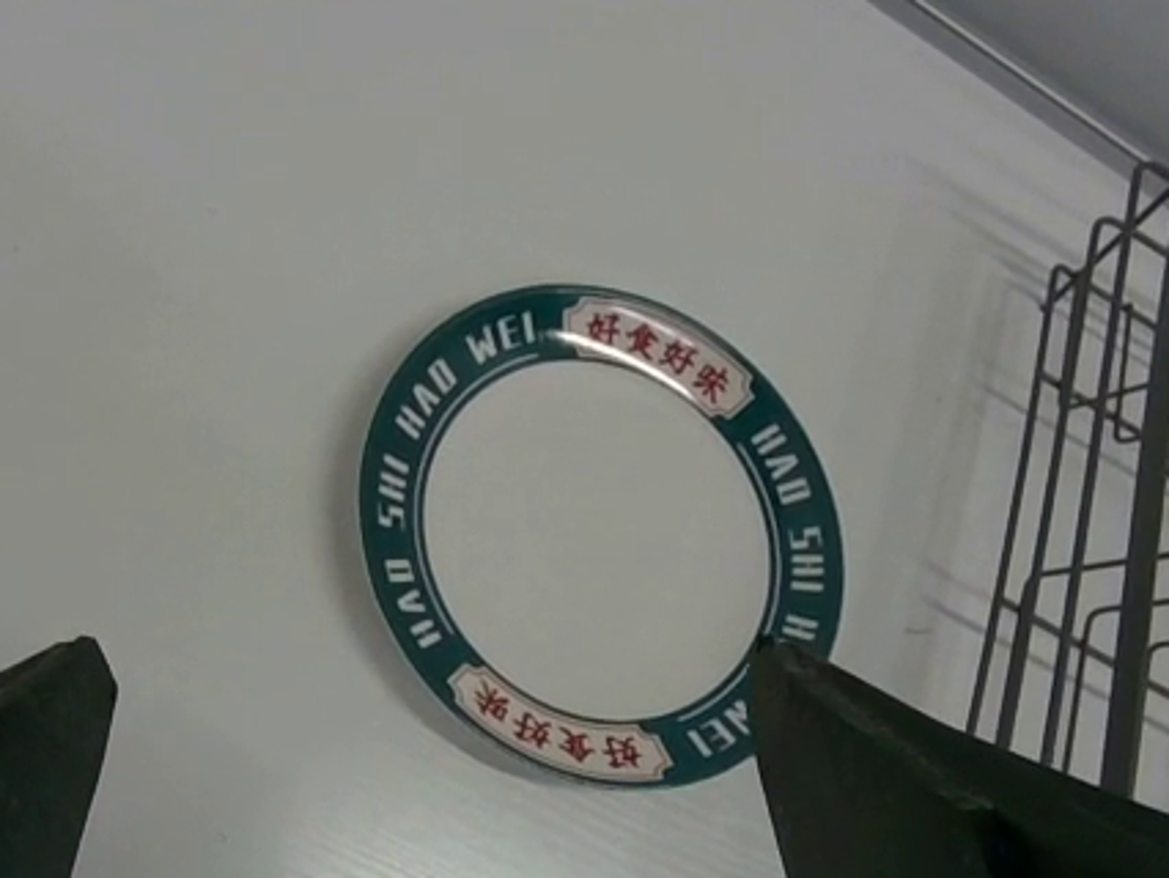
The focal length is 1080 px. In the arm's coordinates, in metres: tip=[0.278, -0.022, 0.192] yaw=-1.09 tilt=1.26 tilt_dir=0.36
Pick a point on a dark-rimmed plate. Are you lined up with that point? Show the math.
Dark-rimmed plate: pixel (596, 541)
Spot straight below the gripper: (227, 817)
Offset right in the image ≈ 0.120 m
Offset up in the image ≈ 0.096 m
Image right, in the arm's axes = (cos(yaw), sin(yaw)) = (cos(-1.09), sin(-1.09)) = (0.462, -0.887)
Image up, in the arm's axes = (-sin(yaw), cos(yaw)) = (0.887, 0.462)
Move = offset right × image right + offset up × image up = 0.120 × (0.462, -0.887) + 0.096 × (0.887, 0.462) = (0.141, -0.062) m
Goal = tip + move = (0.278, -0.022) + (0.141, -0.062) = (0.419, -0.084) m
Length of the move = √(0.141² + (-0.062)²) = 0.154 m
Lined up (within 0.02 m)? 0.154 ≥ 0.02, so no
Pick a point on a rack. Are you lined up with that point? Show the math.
Rack: pixel (1159, 519)
Spot straight below the gripper: (227, 817)
Offset right in the image ≈ 0.257 m
Offset up in the image ≈ 0.081 m
Image right, in the arm's axes = (cos(yaw), sin(yaw)) = (cos(-1.09), sin(-1.09)) = (0.462, -0.887)
Image up, in the arm's axes = (-sin(yaw), cos(yaw)) = (0.887, 0.462)
Move = offset right × image right + offset up × image up = 0.257 × (0.462, -0.887) + 0.081 × (0.887, 0.462) = (0.191, -0.191) m
Goal = tip + move = (0.278, -0.022) + (0.191, -0.191) = (0.469, -0.213) m
Length of the move = √(0.191² + (-0.191)²) = 0.270 m
Lined up (within 0.02 m)? 0.270 ≥ 0.02, so no
